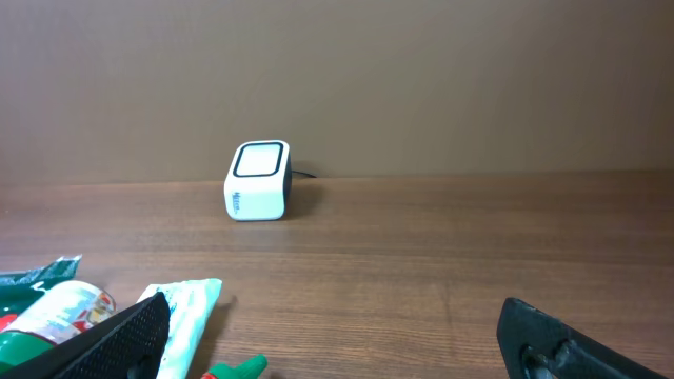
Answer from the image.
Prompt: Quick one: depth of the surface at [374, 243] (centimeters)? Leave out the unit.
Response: 44.2

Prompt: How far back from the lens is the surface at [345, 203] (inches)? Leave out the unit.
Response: 21.4

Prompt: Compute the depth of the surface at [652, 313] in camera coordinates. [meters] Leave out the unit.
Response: 0.309

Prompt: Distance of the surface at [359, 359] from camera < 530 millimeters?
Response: yes

